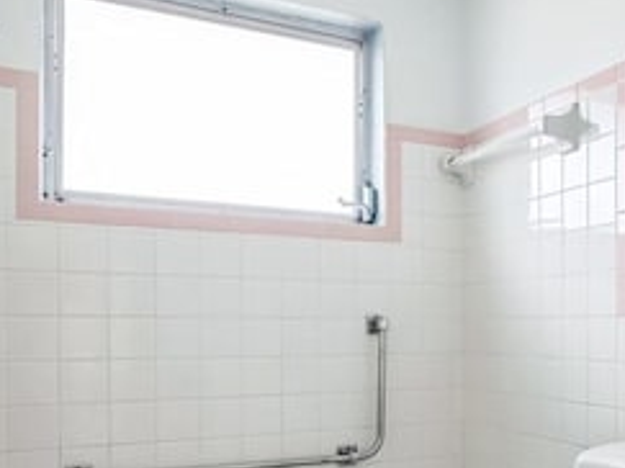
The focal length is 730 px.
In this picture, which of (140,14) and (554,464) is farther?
(140,14)

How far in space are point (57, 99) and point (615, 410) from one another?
177cm

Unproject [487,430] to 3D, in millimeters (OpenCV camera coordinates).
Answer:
(564, 637, 2253)

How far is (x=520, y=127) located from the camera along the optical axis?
2.18 m

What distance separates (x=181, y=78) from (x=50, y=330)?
33.5 inches

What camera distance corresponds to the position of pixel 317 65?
2.60 m

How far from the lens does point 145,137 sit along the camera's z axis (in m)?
2.41

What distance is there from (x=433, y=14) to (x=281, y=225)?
915mm

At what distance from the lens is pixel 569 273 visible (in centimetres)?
191

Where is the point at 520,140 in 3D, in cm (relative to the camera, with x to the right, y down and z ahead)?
(62, -28, 212)

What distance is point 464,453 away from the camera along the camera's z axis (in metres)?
2.39

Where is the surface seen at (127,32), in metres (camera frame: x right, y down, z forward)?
(-0.50, -0.58, 2.46)

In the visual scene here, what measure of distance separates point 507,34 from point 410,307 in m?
0.93

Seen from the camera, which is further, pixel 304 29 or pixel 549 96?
pixel 304 29

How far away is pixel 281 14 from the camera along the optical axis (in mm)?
2544

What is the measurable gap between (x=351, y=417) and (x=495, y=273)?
2.15 feet

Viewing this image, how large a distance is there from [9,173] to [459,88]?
137cm

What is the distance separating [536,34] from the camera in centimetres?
217

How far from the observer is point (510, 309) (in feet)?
7.15

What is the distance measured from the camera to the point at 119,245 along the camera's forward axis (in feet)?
7.34
